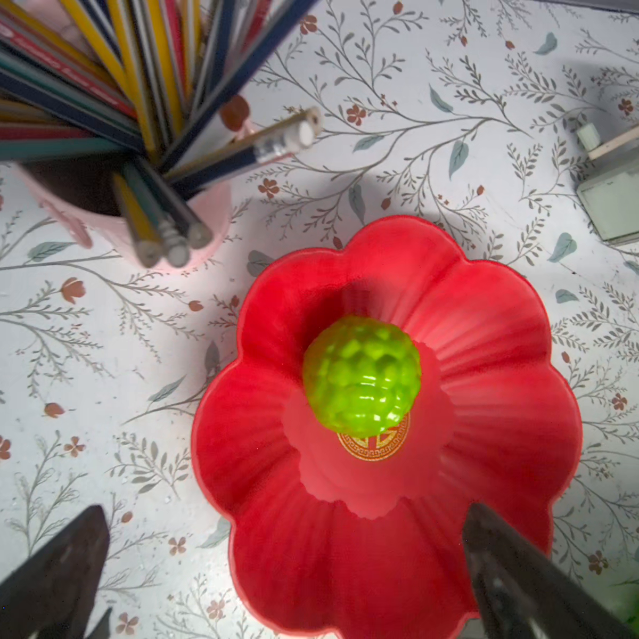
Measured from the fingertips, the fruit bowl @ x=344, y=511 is 190 mm away.
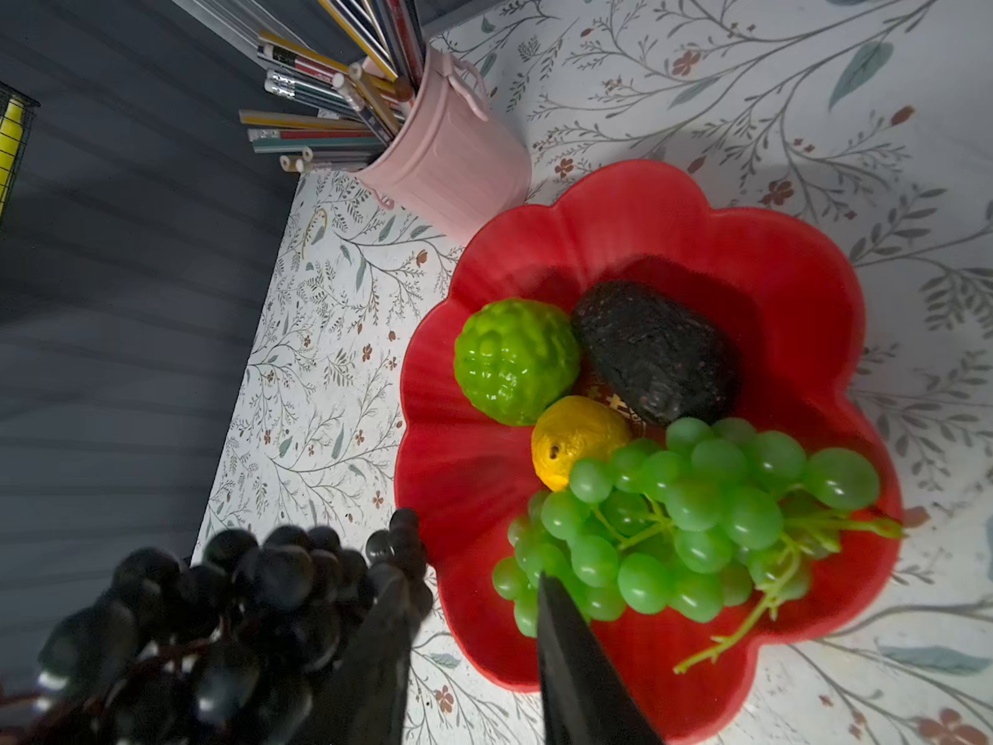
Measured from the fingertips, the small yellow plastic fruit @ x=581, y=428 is 121 mm away.
